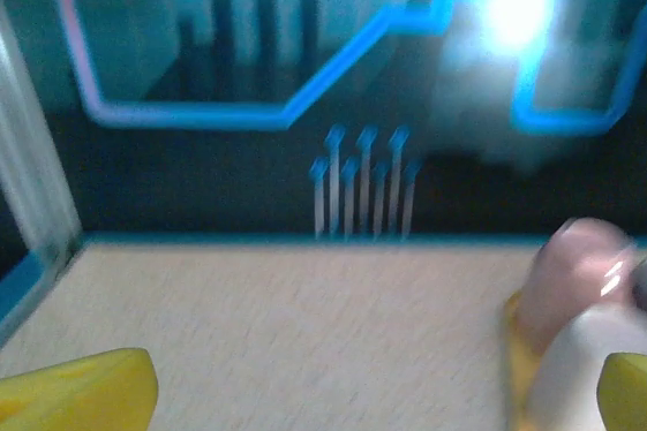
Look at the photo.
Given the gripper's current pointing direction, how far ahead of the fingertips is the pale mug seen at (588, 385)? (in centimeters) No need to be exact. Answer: Close to 15 cm.
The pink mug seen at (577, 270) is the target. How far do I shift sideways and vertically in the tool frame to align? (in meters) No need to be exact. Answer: Shift 0.16 m to the right and 0.13 m down.
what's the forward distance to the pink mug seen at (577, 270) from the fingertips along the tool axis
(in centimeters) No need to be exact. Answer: About 23 cm.
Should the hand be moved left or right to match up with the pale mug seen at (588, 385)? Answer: Right, that's it.
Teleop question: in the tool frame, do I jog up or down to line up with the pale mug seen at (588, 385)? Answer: Move the gripper down.
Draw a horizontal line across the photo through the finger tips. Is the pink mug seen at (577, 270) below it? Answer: No.
